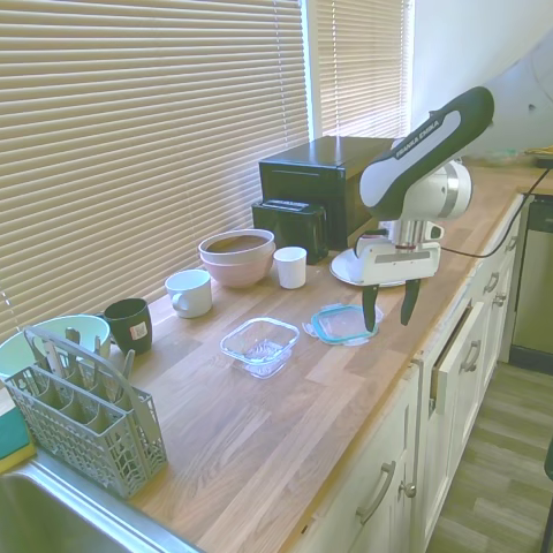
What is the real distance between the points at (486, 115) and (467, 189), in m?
0.187
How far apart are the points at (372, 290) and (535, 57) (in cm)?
44.2
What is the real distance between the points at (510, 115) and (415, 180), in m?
0.143
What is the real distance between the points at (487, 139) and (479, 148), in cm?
1.5
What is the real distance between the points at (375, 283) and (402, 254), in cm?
7.8
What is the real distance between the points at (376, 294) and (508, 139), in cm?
37.0
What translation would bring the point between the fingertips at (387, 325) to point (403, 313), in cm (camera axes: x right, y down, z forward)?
3.4, -2.1, 1.7
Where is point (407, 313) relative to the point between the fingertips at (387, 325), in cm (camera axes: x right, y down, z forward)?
4.0, -2.1, 1.0
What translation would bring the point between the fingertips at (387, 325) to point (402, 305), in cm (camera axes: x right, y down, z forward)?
3.2, -3.7, 1.8
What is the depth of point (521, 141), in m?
0.522
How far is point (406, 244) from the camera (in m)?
0.802
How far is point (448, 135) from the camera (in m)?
0.547
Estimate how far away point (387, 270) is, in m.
0.809
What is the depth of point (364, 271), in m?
0.778
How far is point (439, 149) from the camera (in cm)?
55.8
